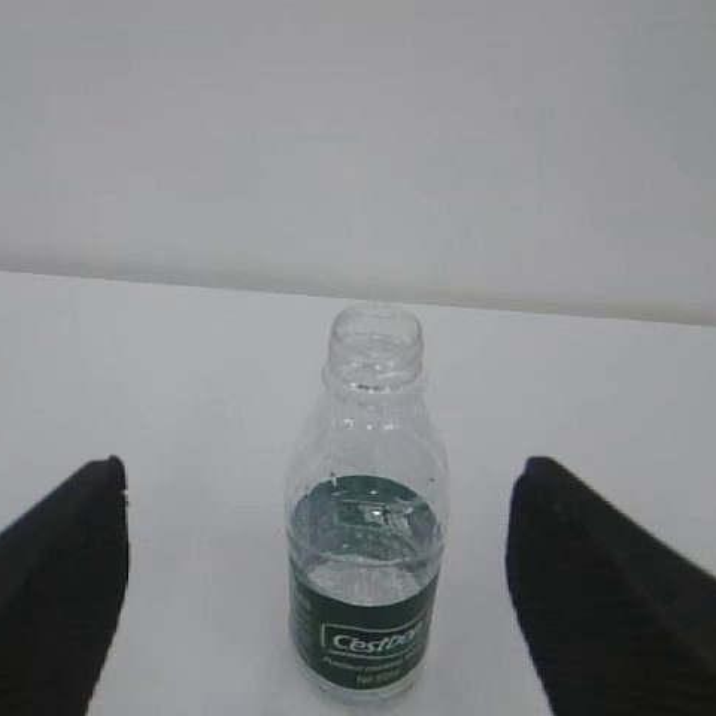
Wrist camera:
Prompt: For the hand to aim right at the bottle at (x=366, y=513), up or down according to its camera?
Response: down

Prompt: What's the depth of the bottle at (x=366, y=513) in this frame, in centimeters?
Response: 24.3cm

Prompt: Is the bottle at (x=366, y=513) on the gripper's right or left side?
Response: right

